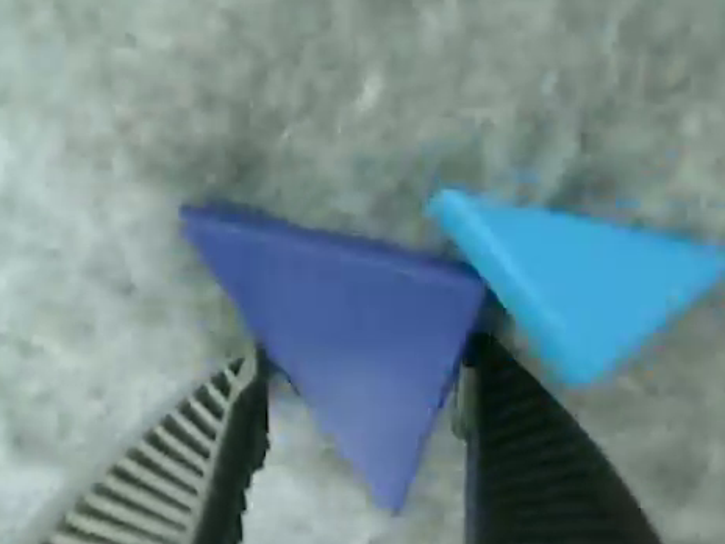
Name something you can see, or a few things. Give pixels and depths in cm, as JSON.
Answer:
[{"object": "dark blue triangle", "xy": [357, 313], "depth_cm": 10.2}, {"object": "light blue triangle", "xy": [577, 283], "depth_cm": 9.4}]

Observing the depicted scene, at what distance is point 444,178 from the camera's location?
0.317 feet

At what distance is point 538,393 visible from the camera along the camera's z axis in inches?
4.24

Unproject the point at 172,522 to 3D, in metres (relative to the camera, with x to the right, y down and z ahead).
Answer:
(-0.023, 0.030, 0.083)

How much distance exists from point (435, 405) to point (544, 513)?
0.089 ft

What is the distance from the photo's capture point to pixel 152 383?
0.11 m

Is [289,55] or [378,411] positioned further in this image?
[378,411]

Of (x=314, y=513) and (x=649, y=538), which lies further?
(x=314, y=513)

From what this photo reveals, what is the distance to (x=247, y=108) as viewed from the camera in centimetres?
9.0

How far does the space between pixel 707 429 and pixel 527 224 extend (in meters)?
0.06

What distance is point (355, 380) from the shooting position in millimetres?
108

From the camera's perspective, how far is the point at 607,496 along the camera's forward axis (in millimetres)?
90

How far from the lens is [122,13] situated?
83 millimetres

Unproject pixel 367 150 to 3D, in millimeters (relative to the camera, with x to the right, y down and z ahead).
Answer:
(1, -16, 94)

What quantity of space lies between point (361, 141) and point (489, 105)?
0.02 m

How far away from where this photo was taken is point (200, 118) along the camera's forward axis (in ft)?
0.29

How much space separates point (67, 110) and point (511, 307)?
0.205 ft
